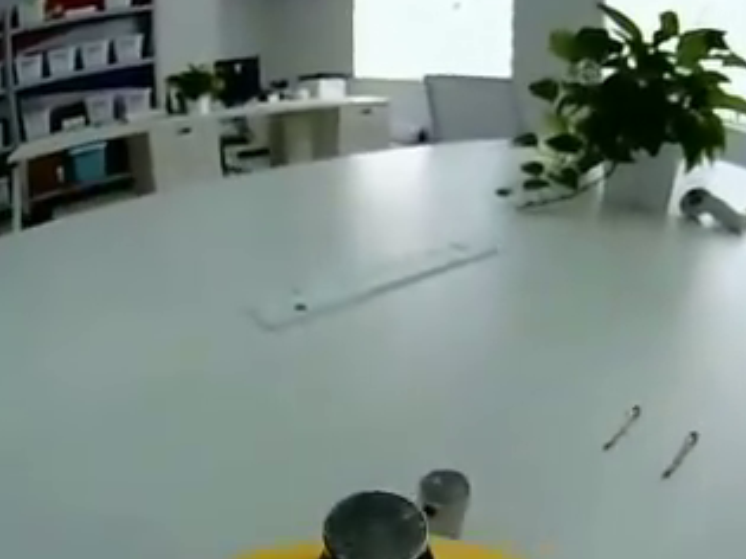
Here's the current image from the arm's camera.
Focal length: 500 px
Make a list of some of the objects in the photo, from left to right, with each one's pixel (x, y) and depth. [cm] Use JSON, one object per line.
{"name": "white storage bin", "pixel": [34, 119], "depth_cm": 368.0}
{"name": "white storage bin", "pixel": [100, 107], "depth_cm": 398.8}
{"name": "white storage bin", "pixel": [129, 48], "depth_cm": 390.8}
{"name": "white storage bin", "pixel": [136, 103], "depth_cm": 416.1}
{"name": "white desk", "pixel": [166, 150], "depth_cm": 247.5}
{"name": "green potted plant", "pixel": [195, 86], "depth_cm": 279.4}

